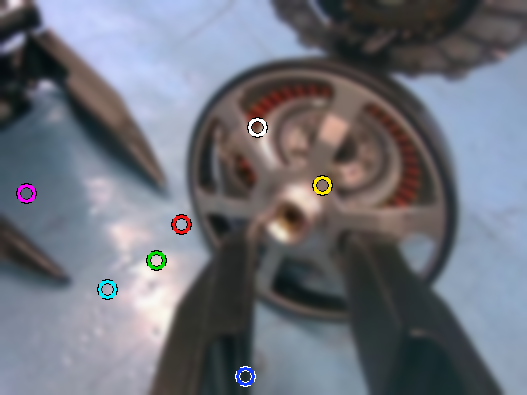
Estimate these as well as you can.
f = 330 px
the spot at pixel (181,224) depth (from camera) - 139 mm
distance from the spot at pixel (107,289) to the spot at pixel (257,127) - 83 mm
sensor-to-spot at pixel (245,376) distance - 63 mm
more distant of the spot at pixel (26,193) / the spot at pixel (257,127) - The spot at pixel (26,193)
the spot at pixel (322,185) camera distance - 93 mm
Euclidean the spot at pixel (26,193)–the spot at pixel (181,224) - 67 mm
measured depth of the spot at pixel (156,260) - 130 mm
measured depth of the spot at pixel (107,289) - 122 mm
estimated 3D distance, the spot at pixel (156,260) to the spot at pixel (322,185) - 76 mm
